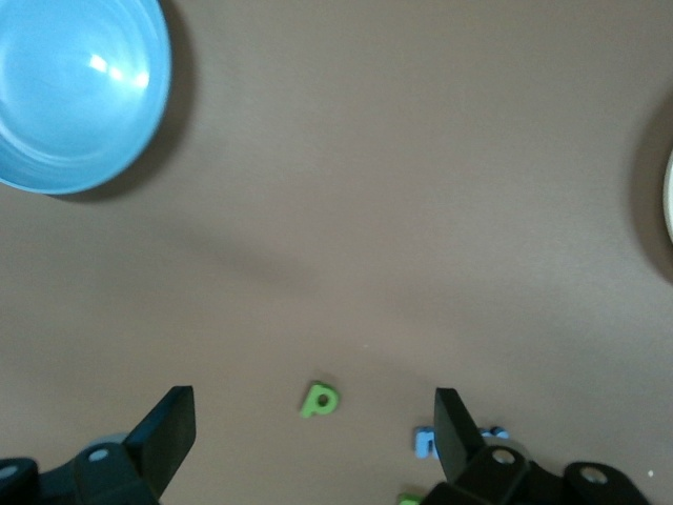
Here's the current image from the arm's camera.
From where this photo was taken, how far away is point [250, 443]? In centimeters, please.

35.8cm

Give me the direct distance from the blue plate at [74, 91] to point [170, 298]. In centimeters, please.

18.1cm

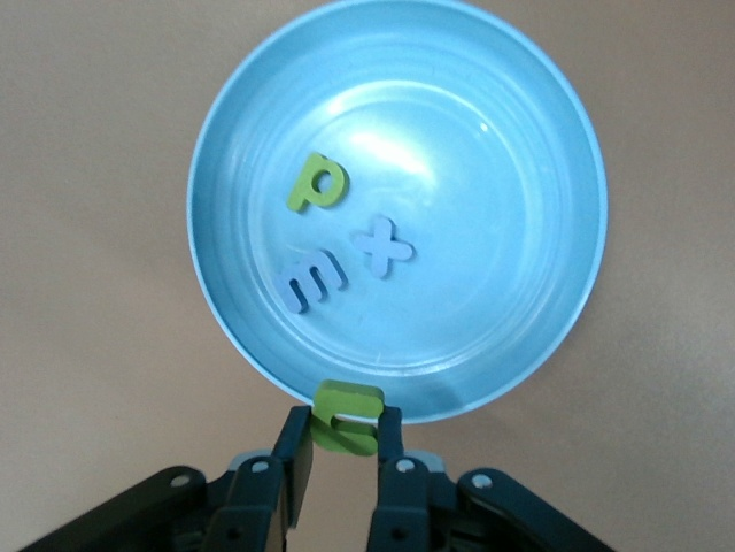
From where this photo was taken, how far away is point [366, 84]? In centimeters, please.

21.6cm

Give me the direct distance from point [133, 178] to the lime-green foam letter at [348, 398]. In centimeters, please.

19.9cm

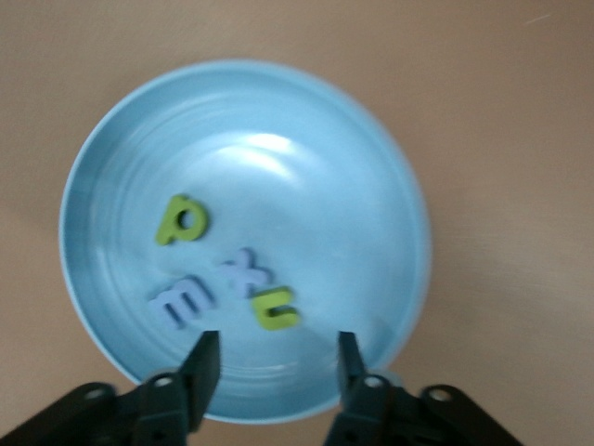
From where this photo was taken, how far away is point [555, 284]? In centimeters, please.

20.8cm

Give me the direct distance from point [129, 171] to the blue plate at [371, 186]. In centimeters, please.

13.4cm

